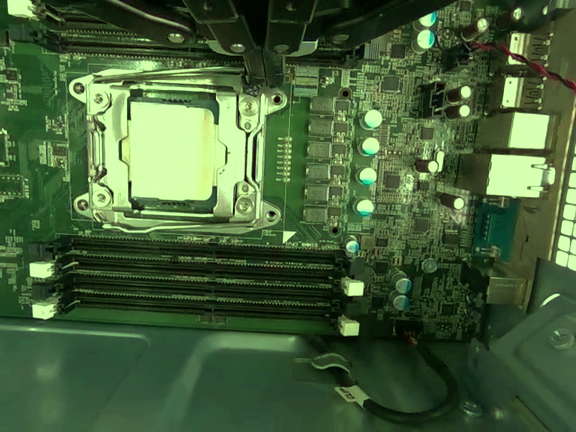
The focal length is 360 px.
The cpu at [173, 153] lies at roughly 166 mm from the camera.
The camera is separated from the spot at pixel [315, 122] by 164 mm.
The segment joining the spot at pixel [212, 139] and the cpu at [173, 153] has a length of 20 mm.
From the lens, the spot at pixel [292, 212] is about 179 mm away.
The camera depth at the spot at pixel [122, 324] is 188 mm.
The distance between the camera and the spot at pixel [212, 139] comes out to 166 mm.
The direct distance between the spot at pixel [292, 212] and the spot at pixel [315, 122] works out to 45 mm.
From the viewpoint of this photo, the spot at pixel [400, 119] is 171 mm away.
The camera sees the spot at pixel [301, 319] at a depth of 182 mm.
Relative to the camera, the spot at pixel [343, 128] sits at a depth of 171 mm.
